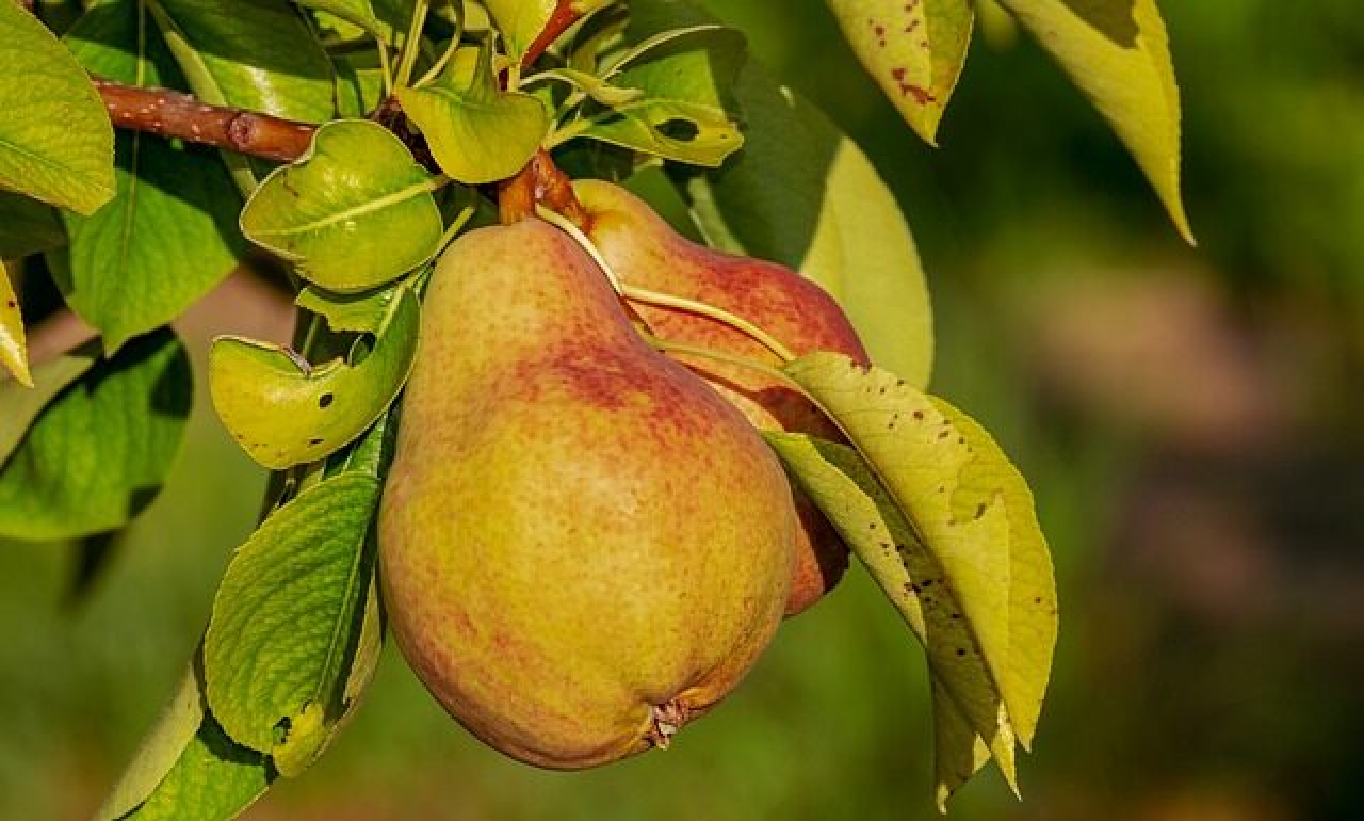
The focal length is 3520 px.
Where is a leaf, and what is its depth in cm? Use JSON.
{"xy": [955, 542], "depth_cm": 61.1}
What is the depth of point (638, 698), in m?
0.595
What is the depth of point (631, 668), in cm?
58.8
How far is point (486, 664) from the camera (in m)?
0.587
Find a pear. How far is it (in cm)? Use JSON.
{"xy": [572, 514], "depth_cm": 58.3}
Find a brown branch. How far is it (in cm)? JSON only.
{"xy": [203, 122], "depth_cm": 65.1}
